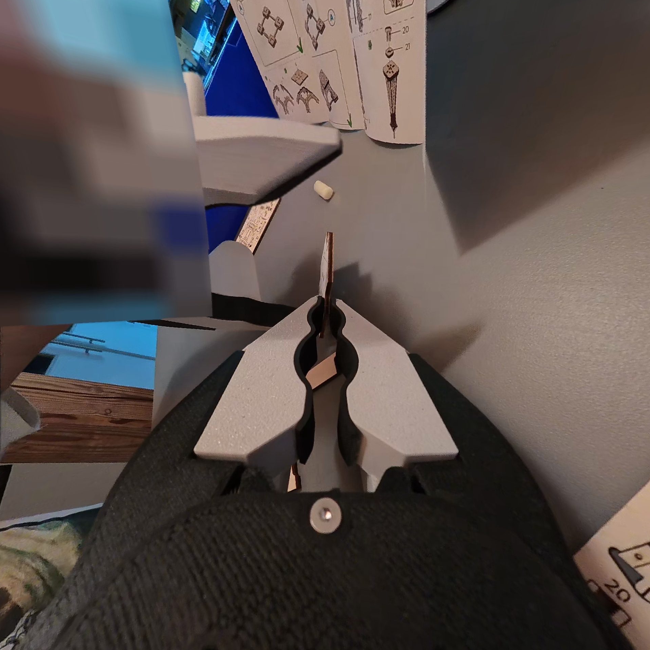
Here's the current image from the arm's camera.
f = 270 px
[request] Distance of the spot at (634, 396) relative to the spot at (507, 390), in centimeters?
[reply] 3.0 cm
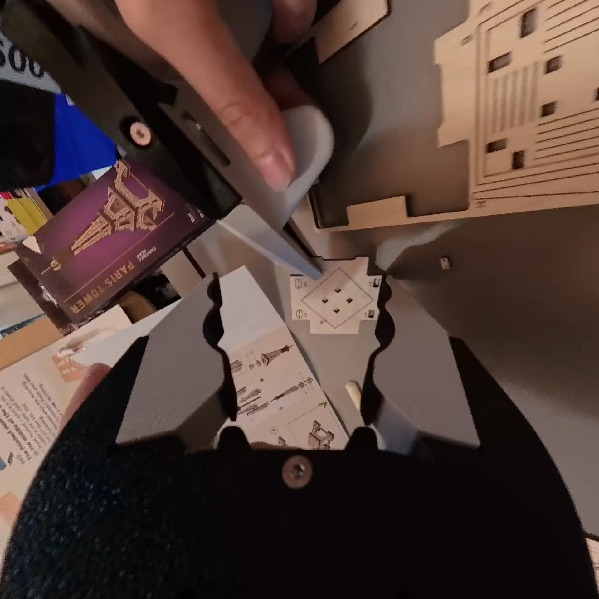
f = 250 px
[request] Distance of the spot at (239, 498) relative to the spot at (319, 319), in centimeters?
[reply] 12.6 cm
